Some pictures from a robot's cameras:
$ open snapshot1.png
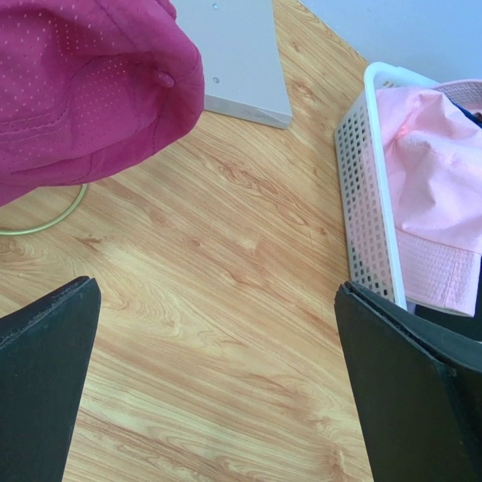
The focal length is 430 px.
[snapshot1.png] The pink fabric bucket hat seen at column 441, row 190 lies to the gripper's right.
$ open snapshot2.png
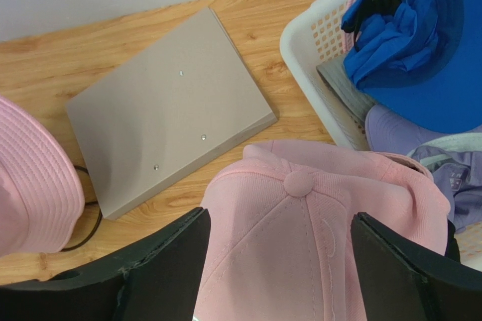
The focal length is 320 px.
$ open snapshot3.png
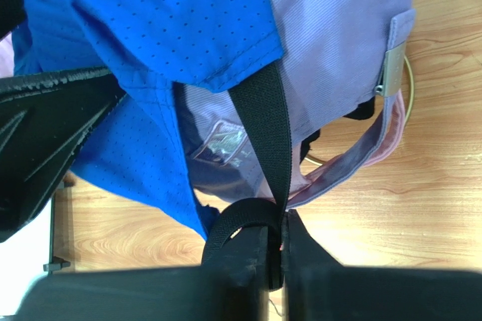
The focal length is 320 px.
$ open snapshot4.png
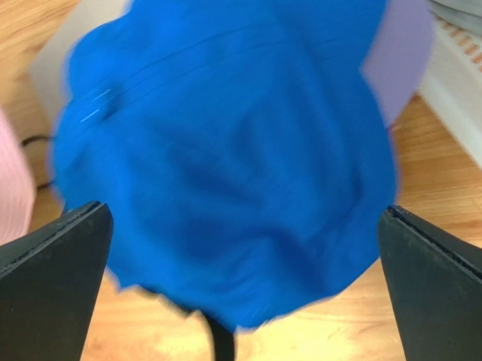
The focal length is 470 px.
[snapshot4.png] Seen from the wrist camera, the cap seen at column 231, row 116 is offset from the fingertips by 0.5cm left.
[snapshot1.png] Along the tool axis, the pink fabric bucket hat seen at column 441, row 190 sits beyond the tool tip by 23.5cm.
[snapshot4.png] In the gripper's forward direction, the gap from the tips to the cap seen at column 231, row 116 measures 6.8cm.
